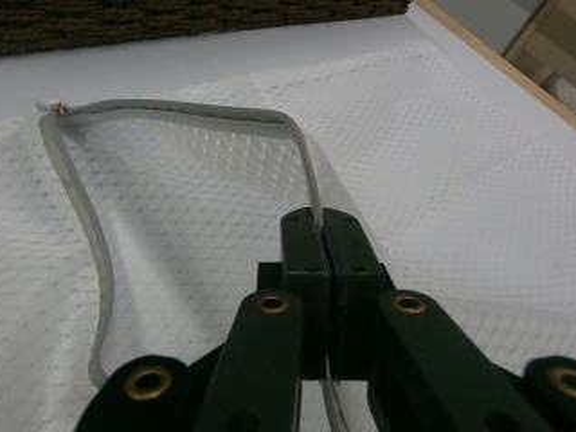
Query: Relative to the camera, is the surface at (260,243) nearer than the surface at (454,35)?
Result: Yes.
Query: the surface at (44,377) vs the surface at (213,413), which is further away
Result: surface at (44,377)
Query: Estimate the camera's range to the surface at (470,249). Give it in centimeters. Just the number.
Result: 22.1
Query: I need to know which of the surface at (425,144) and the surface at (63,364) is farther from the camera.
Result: surface at (425,144)
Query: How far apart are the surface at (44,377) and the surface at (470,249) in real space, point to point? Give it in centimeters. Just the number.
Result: 20.9
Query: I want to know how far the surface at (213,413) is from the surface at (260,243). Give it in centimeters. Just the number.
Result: 13.6
